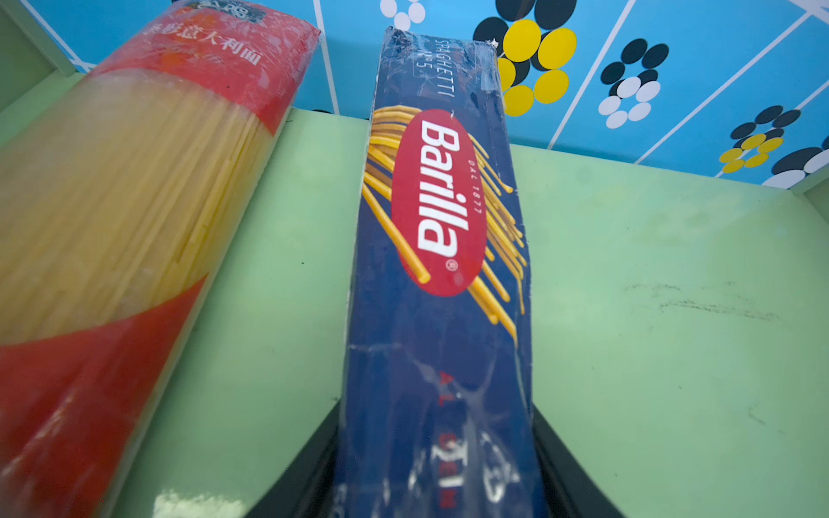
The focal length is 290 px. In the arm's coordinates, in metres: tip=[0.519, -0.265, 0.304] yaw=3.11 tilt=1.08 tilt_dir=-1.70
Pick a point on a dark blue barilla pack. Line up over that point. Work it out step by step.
Dark blue barilla pack: at (435, 454)
Going straight down, the gripper lands at: (430, 407)
Gap right in the picture ≈ -0.005 m
Gap up in the picture ≈ -0.011 m
Picture right, in the arm's axes = (cos(yaw), sin(yaw)) = (cos(3.11), sin(3.11)) = (-1.000, 0.032)
Picture up, in the arm's axes = (-sin(yaw), cos(yaw)) = (-0.032, -1.000)
Move = gap right × picture right + gap up × picture up = -0.005 × (-1.000, 0.032) + (-0.011) × (-0.032, -1.000) = (0.005, 0.011) m
Goal = tip + move = (0.519, -0.265) + (0.005, 0.011) = (0.524, -0.254) m
Distance to move = √(0.005² + 0.011²) = 0.012 m
Lined up to begin with (within 0.02 m)? 0.012 < 0.02, so yes
